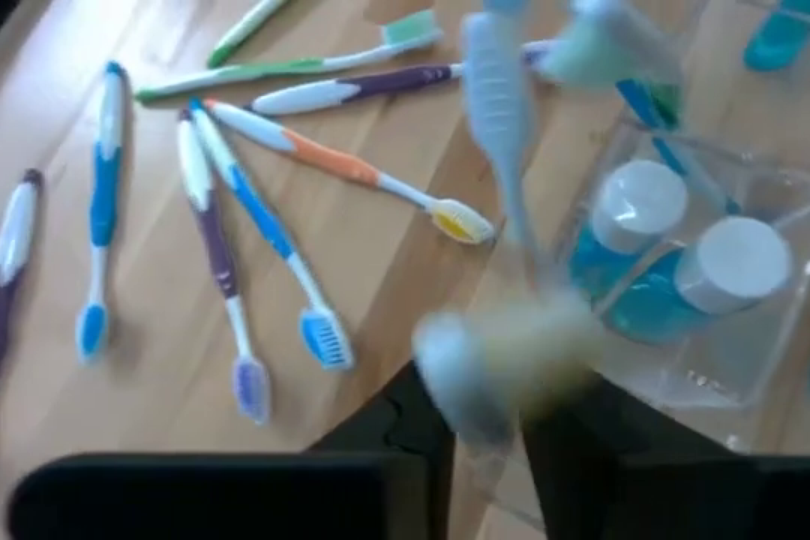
Prompt: In a mirrored, selfie-style preview of this shot, which way from the handle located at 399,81 is the white-capped blue bottle located at 639,201: right or left?
Response: left

Prompt: If the items were numbered upward starting from the bottom of the picture, which of the handle or the white-capped blue bottle located at 639,201 gets the smaller number?
Response: the white-capped blue bottle

Prompt: Leaving out the nearer of the white-capped blue bottle located at 639,201 and the handle to the camera, is the handle the one left?
Response: yes

Prompt: Putting the white-capped blue bottle located at 639,201 and the handle in a lunchbox without changing their sideways order in the image, on which side does the white-capped blue bottle located at 639,201 end up: left or right?
Response: right

Prompt: Sliding a ruler held flat across the picture from its bottom edge upward, which of the white-capped blue bottle located at 639,201 or the handle does the ruler reach first?
Response: the white-capped blue bottle

